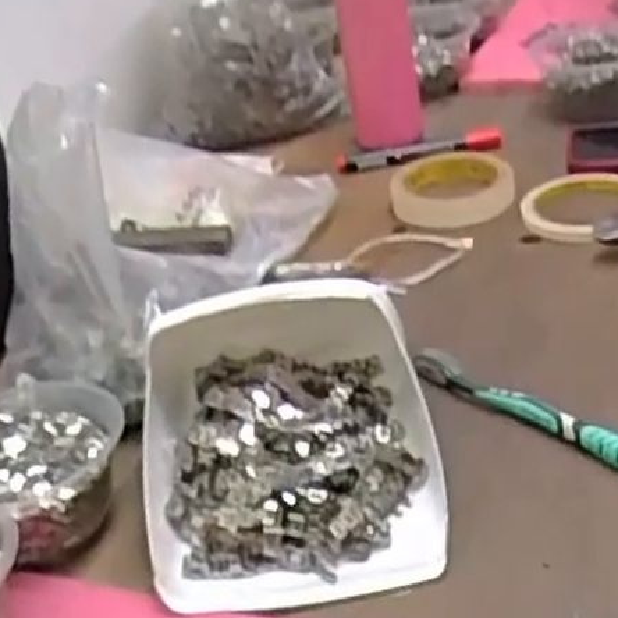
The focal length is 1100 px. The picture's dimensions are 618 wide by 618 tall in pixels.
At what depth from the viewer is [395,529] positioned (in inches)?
21.83

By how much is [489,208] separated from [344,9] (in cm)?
27.3

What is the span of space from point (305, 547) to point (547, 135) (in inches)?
22.51

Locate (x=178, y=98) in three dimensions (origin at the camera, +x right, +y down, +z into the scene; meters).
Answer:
(-0.123, -0.199, 1.030)

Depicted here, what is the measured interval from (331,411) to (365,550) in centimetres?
8.6

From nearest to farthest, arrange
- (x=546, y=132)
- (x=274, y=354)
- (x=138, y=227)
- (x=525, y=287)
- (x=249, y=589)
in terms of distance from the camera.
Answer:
(x=249, y=589) → (x=274, y=354) → (x=525, y=287) → (x=138, y=227) → (x=546, y=132)

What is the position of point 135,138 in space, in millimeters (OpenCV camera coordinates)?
(-155, -152, 979)

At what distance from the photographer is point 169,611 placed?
0.524 metres

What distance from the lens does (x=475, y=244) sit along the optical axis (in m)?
0.812

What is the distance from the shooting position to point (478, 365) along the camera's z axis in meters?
0.654

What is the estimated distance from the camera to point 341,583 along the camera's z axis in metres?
0.534

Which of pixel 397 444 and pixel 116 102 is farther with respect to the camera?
pixel 116 102

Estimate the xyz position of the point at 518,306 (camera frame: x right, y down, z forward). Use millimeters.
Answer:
(139, -1, 728)

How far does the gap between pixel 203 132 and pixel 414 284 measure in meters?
0.350

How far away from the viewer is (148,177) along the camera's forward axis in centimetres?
93.9

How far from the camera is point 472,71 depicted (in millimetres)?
1085

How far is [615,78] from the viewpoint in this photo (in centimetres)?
95.9

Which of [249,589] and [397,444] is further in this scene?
[397,444]

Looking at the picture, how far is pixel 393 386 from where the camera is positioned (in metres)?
0.642

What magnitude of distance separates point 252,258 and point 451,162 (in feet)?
0.693

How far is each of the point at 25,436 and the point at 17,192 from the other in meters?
0.154

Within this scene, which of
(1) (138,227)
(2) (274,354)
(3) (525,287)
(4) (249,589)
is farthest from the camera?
(1) (138,227)

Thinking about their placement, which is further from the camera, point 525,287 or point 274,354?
point 525,287
